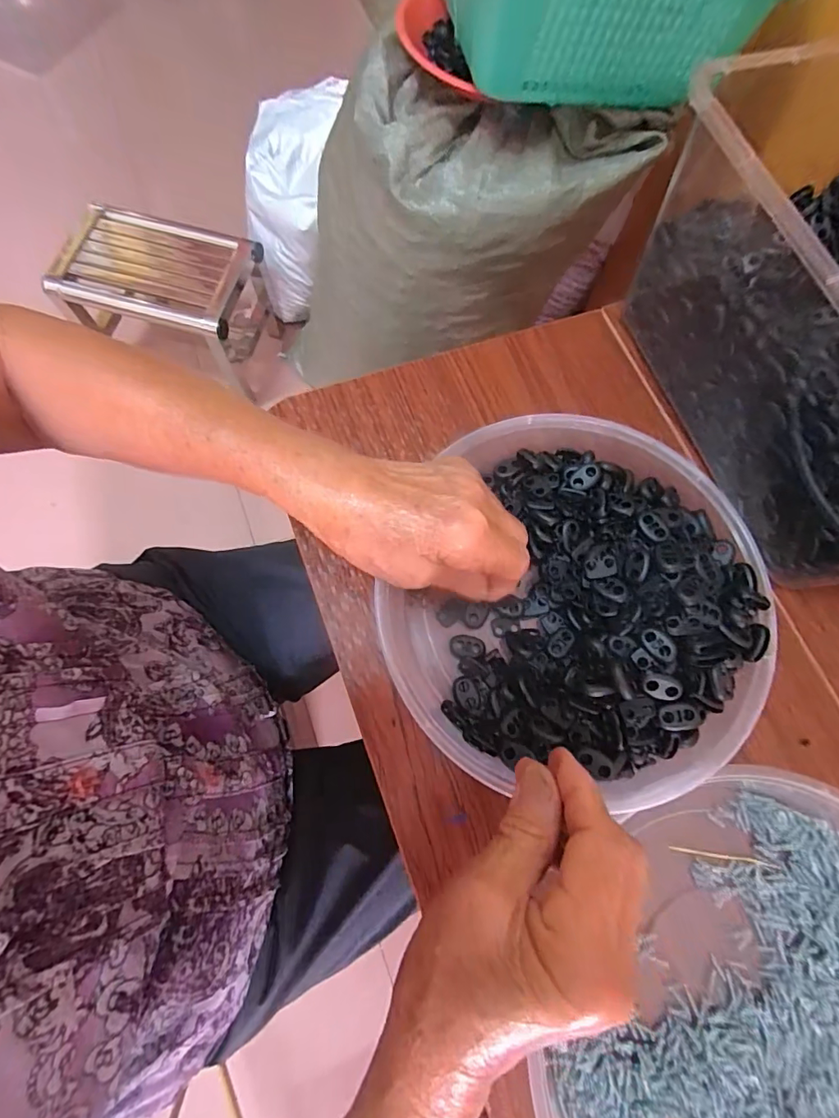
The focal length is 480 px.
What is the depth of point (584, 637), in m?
0.26
